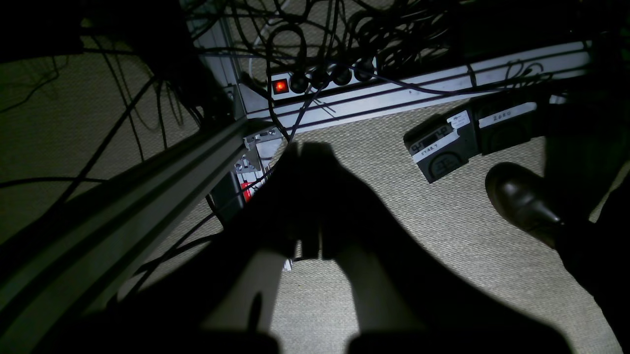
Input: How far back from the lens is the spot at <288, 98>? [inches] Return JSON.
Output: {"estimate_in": 21.8}
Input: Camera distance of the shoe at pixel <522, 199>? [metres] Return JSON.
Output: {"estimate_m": 0.616}
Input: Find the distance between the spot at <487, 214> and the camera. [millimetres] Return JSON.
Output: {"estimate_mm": 747}
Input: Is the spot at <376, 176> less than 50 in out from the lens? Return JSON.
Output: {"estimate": true}
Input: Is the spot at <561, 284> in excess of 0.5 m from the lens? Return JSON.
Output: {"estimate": true}
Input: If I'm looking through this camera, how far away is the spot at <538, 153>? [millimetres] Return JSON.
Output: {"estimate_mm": 648}
